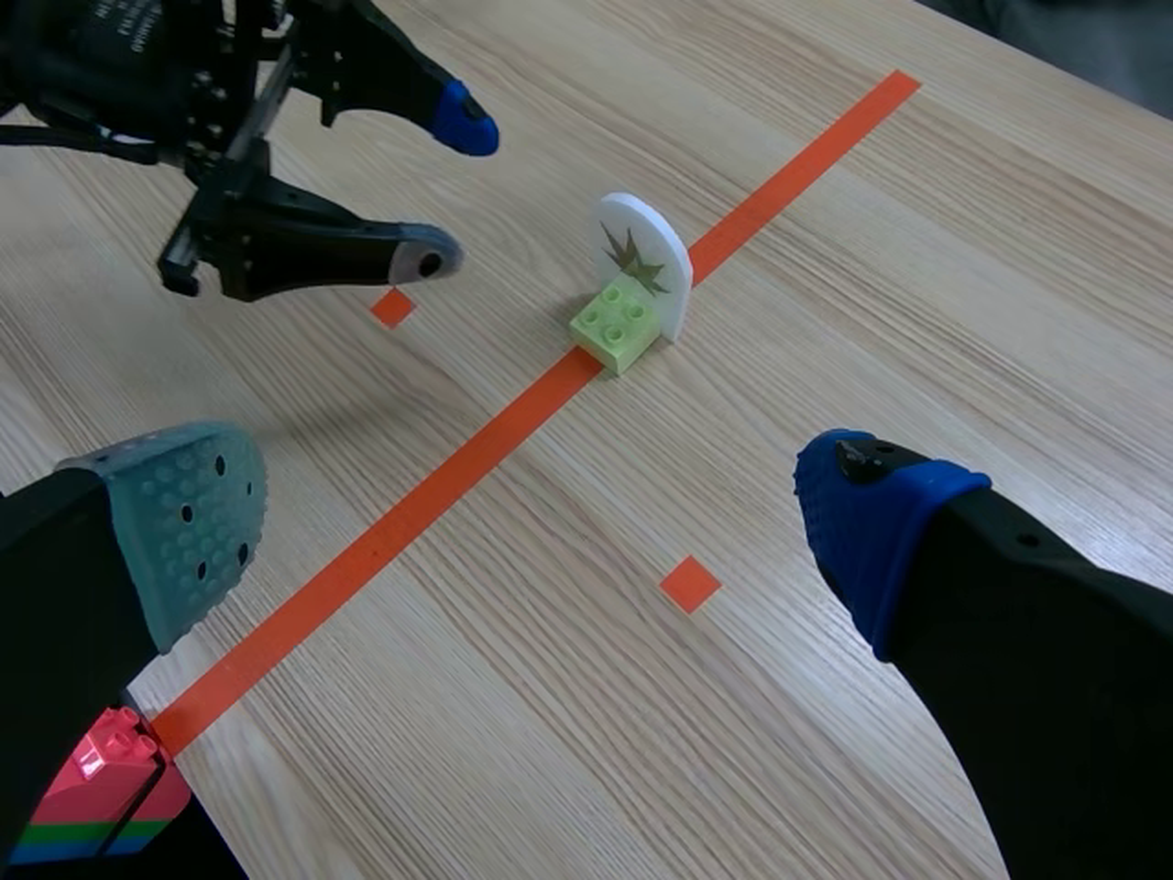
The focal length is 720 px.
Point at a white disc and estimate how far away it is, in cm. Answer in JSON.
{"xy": [633, 239], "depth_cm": 31.7}
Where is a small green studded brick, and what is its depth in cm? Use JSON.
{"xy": [616, 329], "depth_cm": 35.0}
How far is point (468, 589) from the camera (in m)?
0.324
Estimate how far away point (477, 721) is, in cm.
29.9
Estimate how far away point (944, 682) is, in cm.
8.7
